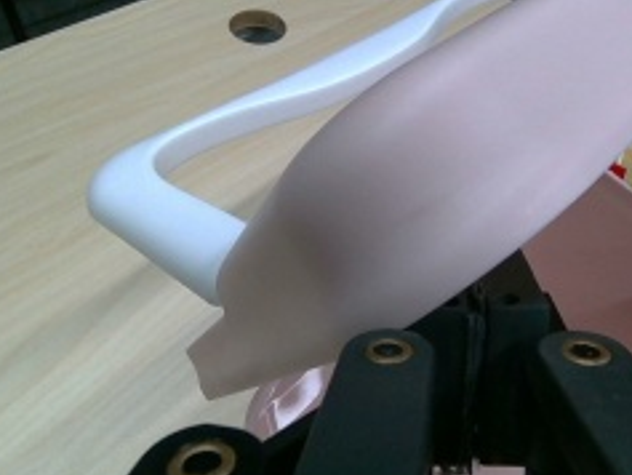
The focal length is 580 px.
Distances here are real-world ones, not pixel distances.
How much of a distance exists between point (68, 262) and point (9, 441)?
106 millimetres

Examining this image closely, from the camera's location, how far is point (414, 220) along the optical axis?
0.247 feet

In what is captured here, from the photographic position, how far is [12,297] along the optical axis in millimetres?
360

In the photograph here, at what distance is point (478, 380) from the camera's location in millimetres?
82

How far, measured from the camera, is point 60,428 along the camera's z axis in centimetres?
31.9

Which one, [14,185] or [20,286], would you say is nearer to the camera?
[20,286]

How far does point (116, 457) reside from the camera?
31.2 cm

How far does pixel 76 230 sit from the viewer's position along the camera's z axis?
0.389 metres

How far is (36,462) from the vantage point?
0.309 m

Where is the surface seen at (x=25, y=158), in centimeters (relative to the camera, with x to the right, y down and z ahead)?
(-19.2, -5.3, 42.0)

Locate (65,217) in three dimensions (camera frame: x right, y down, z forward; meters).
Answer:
(-0.157, -0.013, 0.395)

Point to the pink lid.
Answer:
[505,140]

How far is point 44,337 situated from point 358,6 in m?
0.397

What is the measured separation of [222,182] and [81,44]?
0.602 ft

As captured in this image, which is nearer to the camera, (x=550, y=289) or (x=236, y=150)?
(x=550, y=289)

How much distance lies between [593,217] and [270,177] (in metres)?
0.226

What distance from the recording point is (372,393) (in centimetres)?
6.5

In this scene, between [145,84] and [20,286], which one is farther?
[145,84]
